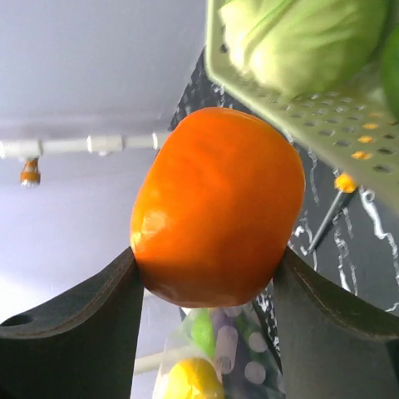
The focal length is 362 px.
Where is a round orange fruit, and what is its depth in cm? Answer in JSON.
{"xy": [219, 207], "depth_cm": 10.9}
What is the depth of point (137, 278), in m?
0.122
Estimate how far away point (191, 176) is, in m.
0.112
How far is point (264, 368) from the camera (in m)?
0.439
